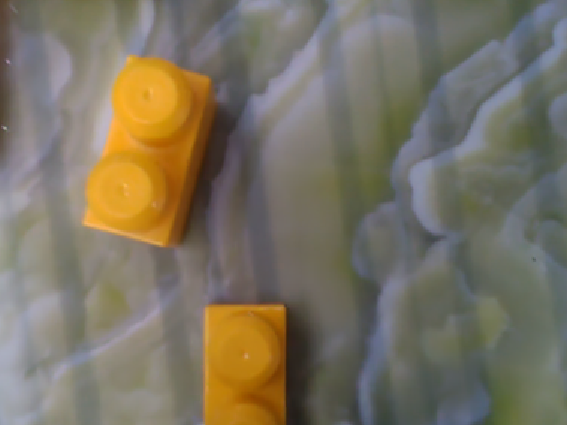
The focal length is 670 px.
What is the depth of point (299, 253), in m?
0.278
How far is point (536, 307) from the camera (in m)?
0.279
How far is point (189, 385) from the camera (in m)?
0.277
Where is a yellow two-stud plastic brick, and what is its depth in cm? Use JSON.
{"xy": [142, 181], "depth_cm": 21.8}
